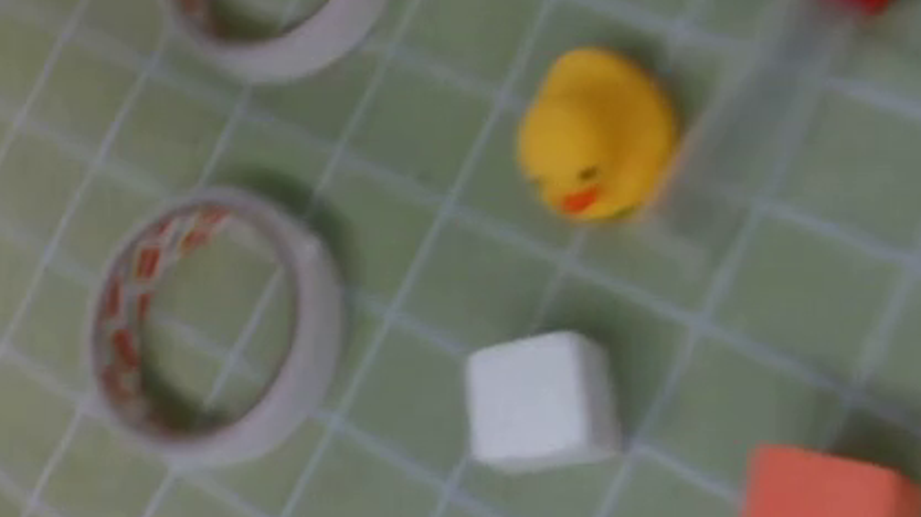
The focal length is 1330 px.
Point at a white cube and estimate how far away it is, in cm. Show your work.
Pixel: (540, 401)
Endpoints: (469, 414), (611, 390)
Size in pixels = sqrt((611 - 469)^2 + (414 - 390)^2) = 144 px
Real size: about 4.2 cm
Distance from the camera = focal length * real size / size in pixels = 1330 * 4.2 / 144 = 38.8 cm
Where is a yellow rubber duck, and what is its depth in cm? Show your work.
Pixel: (599, 131)
Endpoints: (560, 211), (633, 64)
Size in pixels = sqrt((633 - 560)^2 + (211 - 64)^2) = 164 px
Real size: about 5.1 cm
Distance from the camera = focal length * real size / size in pixels = 1330 * 5.1 / 164 = 41.4 cm
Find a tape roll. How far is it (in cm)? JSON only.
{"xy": [279, 58], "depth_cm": 45.8}
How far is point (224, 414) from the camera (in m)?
0.448
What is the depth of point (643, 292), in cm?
39.7
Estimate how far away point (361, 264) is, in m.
0.439
